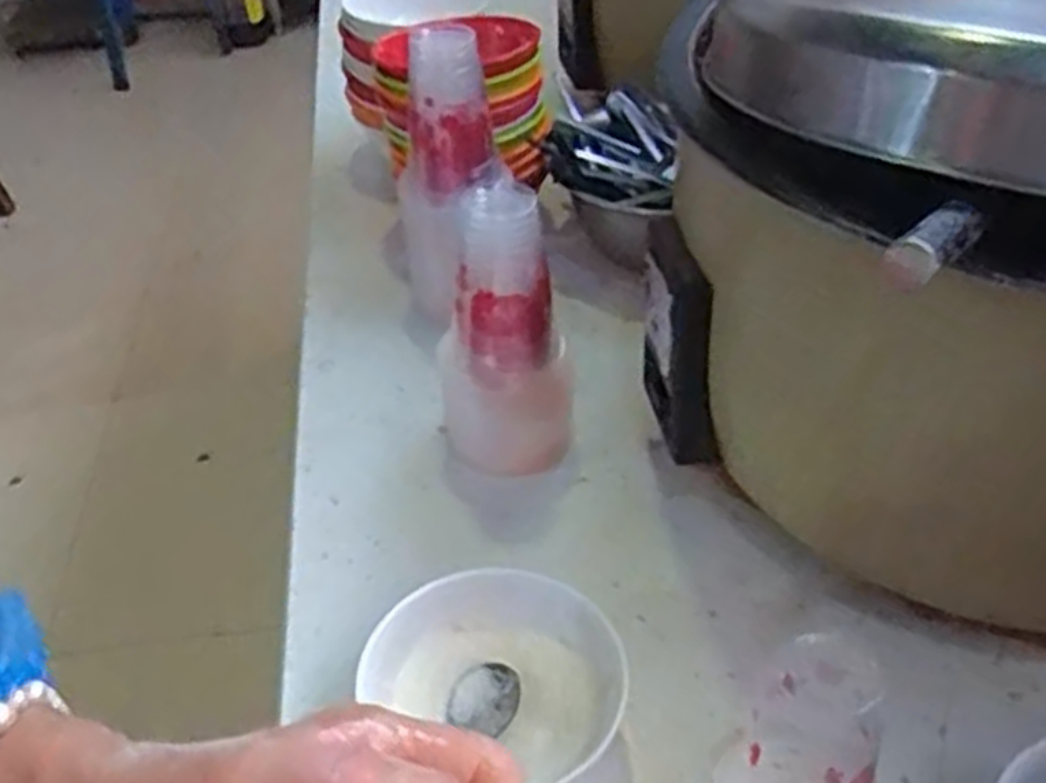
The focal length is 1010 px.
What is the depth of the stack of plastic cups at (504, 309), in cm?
70.0
